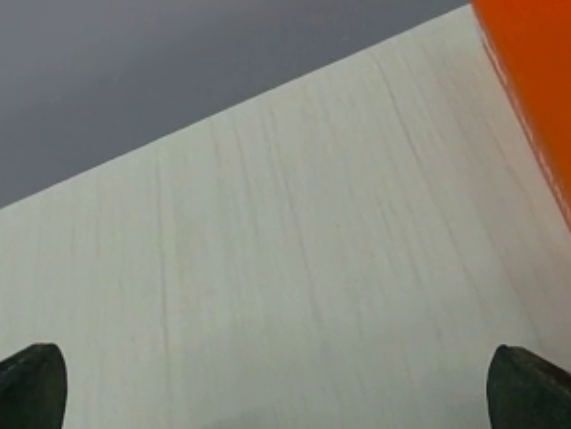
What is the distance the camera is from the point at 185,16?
263mm

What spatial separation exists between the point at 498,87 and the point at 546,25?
0.028 metres

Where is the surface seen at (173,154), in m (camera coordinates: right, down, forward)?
(-0.037, -0.020, 0.255)

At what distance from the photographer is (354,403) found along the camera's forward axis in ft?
0.554

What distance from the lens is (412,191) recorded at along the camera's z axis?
203mm

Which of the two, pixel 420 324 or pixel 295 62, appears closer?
pixel 420 324

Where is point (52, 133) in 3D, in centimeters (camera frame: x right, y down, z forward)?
(-8.9, -3.1, 28.9)

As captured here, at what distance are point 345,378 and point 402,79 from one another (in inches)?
3.96

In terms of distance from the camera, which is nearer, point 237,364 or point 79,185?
point 237,364

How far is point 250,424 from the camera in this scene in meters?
0.176

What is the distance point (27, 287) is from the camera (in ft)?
0.790

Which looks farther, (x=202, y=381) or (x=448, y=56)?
(x=448, y=56)

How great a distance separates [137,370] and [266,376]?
0.128 feet

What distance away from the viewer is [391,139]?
0.716ft

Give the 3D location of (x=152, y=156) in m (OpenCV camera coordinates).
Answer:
(-0.045, -0.019, 0.260)

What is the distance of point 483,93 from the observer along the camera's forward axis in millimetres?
215

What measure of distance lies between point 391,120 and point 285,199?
0.039m

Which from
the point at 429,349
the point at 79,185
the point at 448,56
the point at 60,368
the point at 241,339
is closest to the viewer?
the point at 60,368

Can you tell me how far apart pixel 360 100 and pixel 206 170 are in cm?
5.3

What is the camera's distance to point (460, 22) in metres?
0.239

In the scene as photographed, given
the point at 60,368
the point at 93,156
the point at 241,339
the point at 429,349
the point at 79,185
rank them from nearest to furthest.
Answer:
1. the point at 60,368
2. the point at 429,349
3. the point at 241,339
4. the point at 79,185
5. the point at 93,156

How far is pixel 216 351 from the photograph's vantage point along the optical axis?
0.195 m

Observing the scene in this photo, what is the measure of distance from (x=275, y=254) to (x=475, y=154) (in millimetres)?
60
